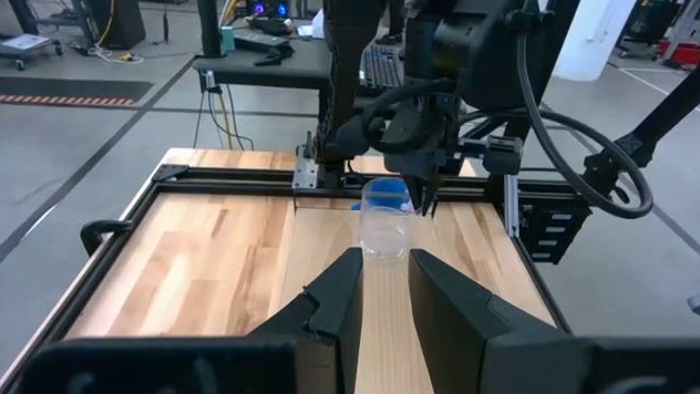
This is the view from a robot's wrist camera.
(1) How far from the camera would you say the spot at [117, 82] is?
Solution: 361.4 centimeters.
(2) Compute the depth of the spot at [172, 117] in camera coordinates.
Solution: 308.9 centimeters.
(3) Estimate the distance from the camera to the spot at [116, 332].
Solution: 56.1 centimeters.
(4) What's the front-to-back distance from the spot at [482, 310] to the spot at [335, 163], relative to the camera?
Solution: 79.3 centimeters.
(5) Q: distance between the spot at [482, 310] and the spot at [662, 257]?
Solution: 258.3 centimeters.
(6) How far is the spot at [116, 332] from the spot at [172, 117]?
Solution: 292.1 centimeters.
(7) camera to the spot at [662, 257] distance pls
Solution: 196.1 centimeters.
